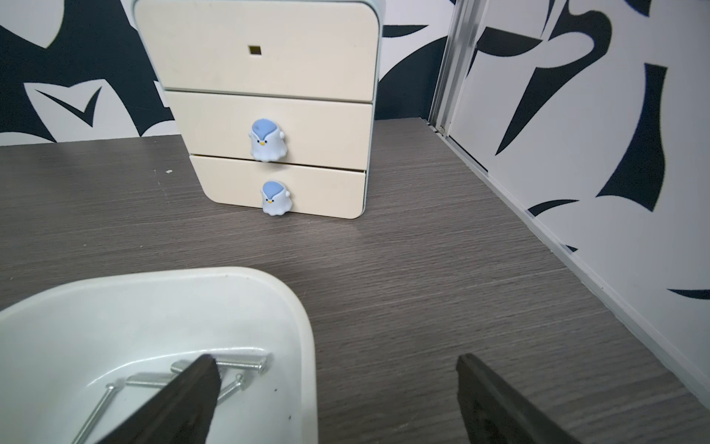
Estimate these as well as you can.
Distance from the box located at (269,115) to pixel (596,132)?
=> The distance from pixel (596,132) to the box located at (269,115) is 331mm.
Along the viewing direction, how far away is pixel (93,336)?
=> In camera coordinates, pixel (93,336) has a depth of 145mm.
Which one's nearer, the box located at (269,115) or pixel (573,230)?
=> The nearer to the camera, of the box located at (269,115) and pixel (573,230), is the box located at (269,115).
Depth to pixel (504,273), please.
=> From the lens, pixel (504,273) is about 218mm away.
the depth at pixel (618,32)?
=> Relative to the camera, pixel (618,32) sits at a depth of 237mm.
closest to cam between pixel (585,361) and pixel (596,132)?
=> Looking at pixel (585,361) and pixel (596,132), the camera sits closer to pixel (585,361).
